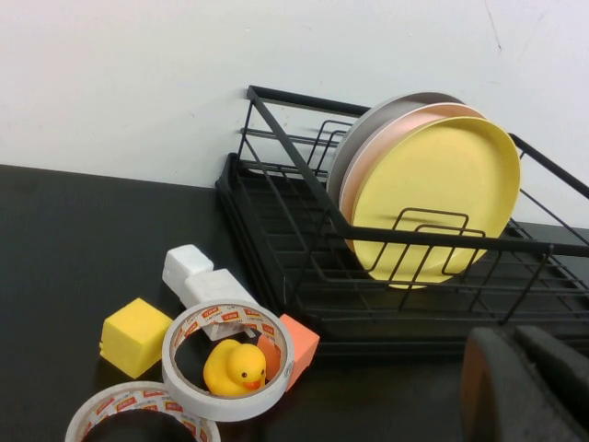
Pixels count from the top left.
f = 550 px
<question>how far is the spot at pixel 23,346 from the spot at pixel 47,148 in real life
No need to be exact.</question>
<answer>29 cm.</answer>
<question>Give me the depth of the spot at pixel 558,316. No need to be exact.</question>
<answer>65 cm.</answer>
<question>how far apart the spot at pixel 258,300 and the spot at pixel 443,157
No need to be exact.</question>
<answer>24 cm.</answer>
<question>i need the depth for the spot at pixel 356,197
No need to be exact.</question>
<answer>55 cm.</answer>
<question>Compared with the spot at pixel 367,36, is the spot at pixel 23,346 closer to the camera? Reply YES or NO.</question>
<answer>YES.</answer>
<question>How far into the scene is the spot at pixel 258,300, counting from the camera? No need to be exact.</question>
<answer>52 cm.</answer>
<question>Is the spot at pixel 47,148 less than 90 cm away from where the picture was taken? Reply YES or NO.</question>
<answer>YES.</answer>
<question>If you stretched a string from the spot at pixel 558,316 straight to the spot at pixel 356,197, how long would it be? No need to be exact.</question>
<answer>30 cm.</answer>
